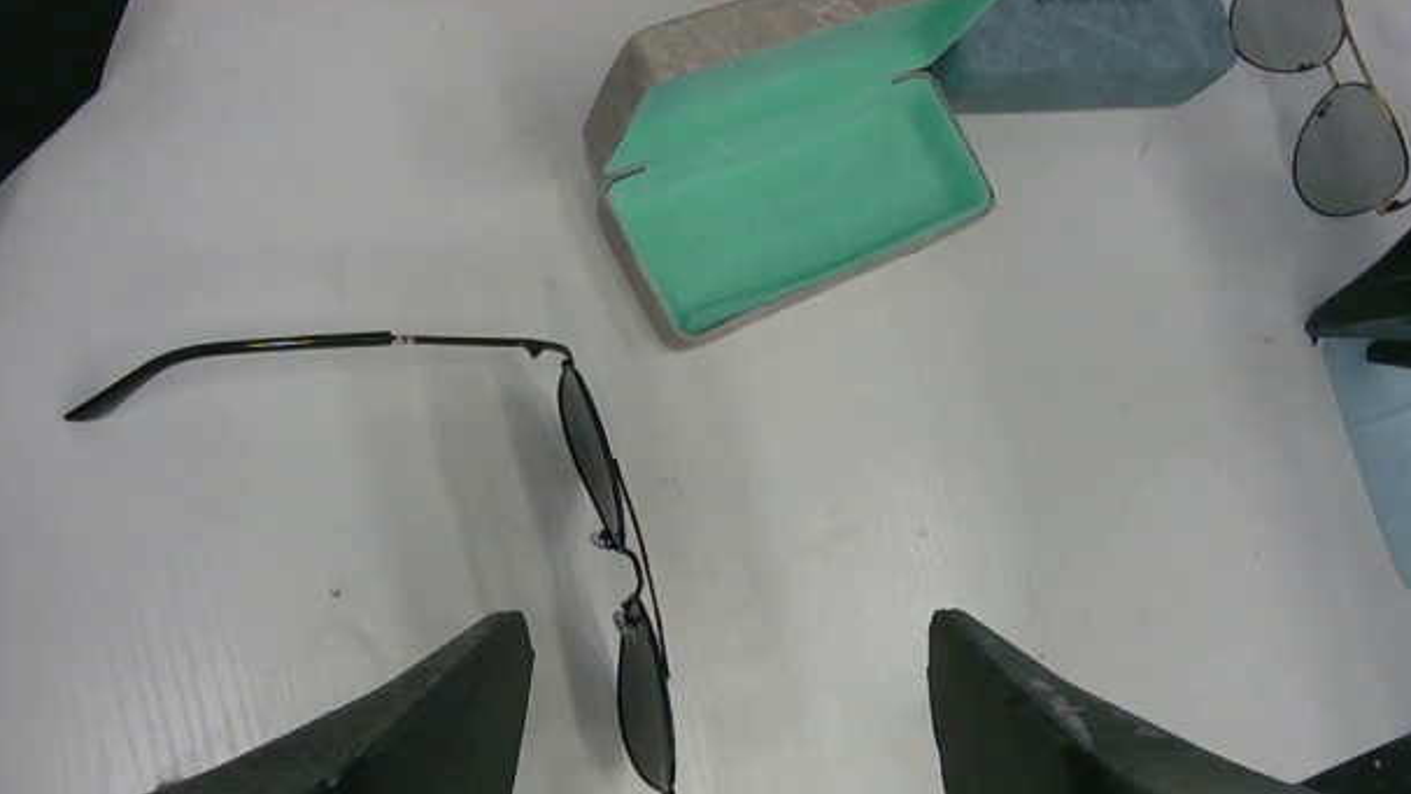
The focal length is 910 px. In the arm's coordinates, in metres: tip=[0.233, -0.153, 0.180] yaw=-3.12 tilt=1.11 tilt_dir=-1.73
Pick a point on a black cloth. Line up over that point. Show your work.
Black cloth: pixel (50, 8)
Where the gripper would land: (556, 662)
Offset right in the picture ≈ -0.156 m
Offset up in the picture ≈ 0.183 m
Picture right, in the arm's axes = (cos(yaw), sin(yaw)) = (cos(-3.12), sin(-3.12)) = (-1.000, -0.022)
Picture up, in the arm's axes = (-sin(yaw), cos(yaw)) = (0.022, -1.000)
Move = offset right × picture right + offset up × picture up = -0.156 × (-1.000, -0.022) + 0.183 × (0.022, -1.000) = (0.160, -0.180) m
Goal = tip + move = (0.233, -0.153) + (0.160, -0.180) = (0.393, -0.333) m
Length of the move = √(0.160² + (-0.180)²) = 0.241 m
Lined up to begin with (within 0.02 m)? 0.241 ≥ 0.02, so no
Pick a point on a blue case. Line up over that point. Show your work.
Blue case: pixel (1093, 31)
Where the gripper would land: (556, 662)
Offset right in the picture ≈ 0.213 m
Offset up in the picture ≈ 0.269 m
Picture right, in the arm's axes = (cos(yaw), sin(yaw)) = (cos(-3.12), sin(-3.12)) = (-1.000, -0.022)
Picture up, in the arm's axes = (-sin(yaw), cos(yaw)) = (0.022, -1.000)
Move = offset right × picture right + offset up × picture up = 0.213 × (-1.000, -0.022) + 0.269 × (0.022, -1.000) = (-0.207, -0.274) m
Goal = tip + move = (0.233, -0.153) + (-0.207, -0.274) = (0.026, -0.427) m
Length of the move = √((-0.207)² + (-0.274)²) = 0.343 m
Lined up to begin with (within 0.02 m)? 0.343 ≥ 0.02, so no
